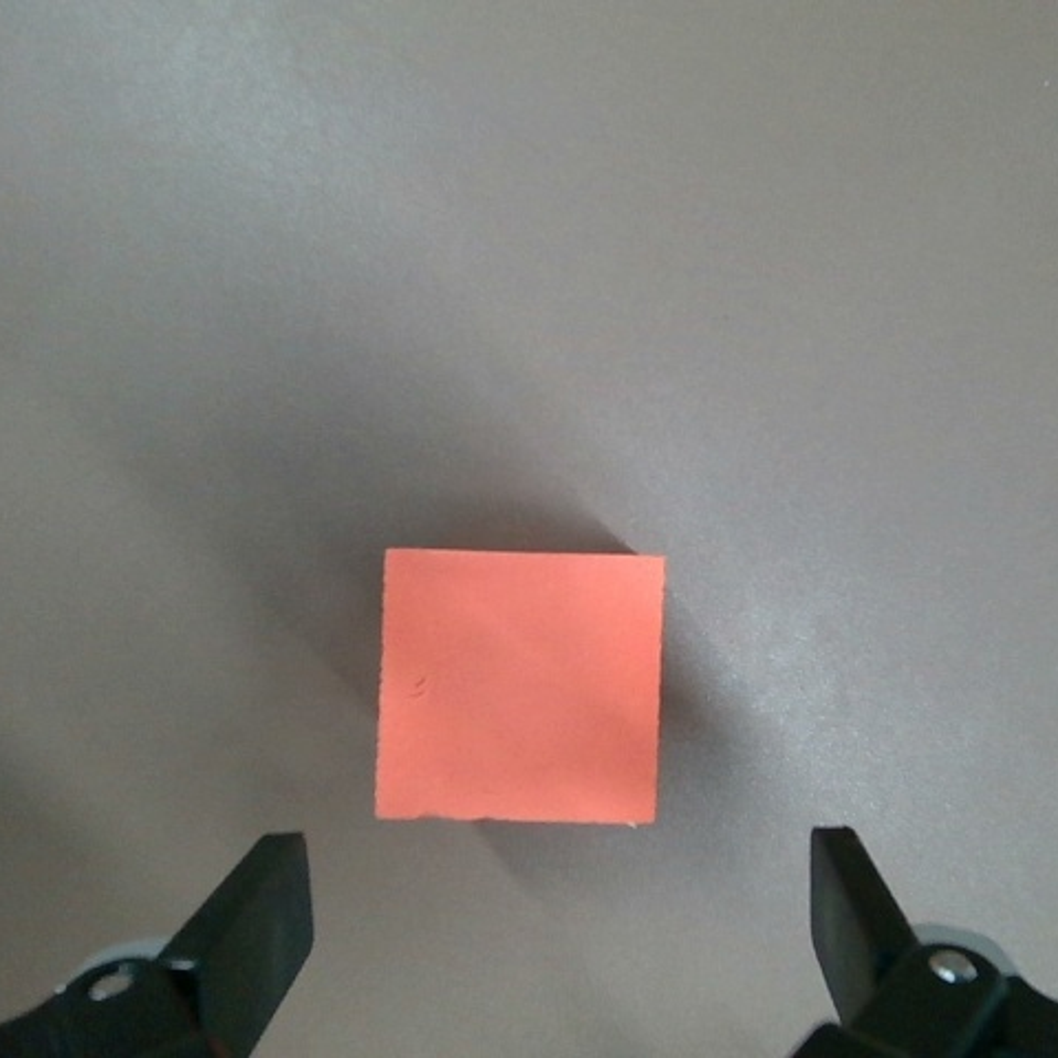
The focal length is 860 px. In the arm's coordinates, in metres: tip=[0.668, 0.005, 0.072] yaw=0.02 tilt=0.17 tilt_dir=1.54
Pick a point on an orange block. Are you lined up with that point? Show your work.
Orange block: pixel (523, 686)
Going straight down, the gripper lands at: (566, 813)
Offset right in the picture ≈ -0.009 m
Offset up in the picture ≈ 0.028 m
Picture right, in the arm's axes = (cos(yaw), sin(yaw)) = (cos(0.02), sin(0.02)) = (1.000, 0.020)
Picture up, in the arm's axes = (-sin(yaw), cos(yaw)) = (-0.020, 1.000)
Move = offset right · picture right + offset up · picture up = -0.009 · (1.000, 0.020) + 0.028 · (-0.020, 1.000) = (-0.010, 0.028) m
Goal = tip + move = (0.668, 0.005) + (-0.010, 0.028) = (0.658, 0.033) m
Distance to move = √((-0.010)² + 0.028²) = 0.030 m
Lined up (within 0.02 m)? 0.030 ≥ 0.02, so no
